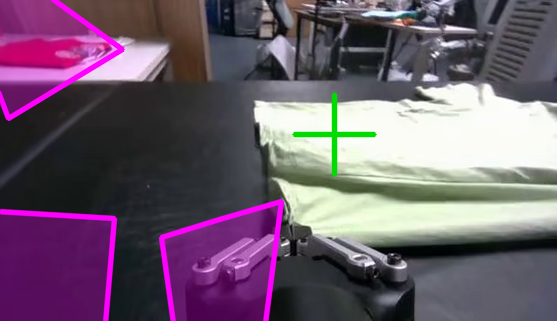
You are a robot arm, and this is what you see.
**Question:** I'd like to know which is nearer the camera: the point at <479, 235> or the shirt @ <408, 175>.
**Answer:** point at <479, 235>

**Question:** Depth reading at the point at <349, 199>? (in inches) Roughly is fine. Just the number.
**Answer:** 11

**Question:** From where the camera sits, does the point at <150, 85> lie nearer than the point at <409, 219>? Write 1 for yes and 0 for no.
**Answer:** 0

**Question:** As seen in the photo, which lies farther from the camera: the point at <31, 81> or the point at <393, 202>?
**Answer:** point at <31, 81>

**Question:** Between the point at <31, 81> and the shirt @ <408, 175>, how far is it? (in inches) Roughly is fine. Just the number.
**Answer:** 27

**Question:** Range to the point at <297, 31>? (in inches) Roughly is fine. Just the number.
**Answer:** 120

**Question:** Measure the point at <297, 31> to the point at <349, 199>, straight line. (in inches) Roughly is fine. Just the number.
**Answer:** 123

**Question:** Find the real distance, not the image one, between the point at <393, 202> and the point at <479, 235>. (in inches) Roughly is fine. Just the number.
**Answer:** 3

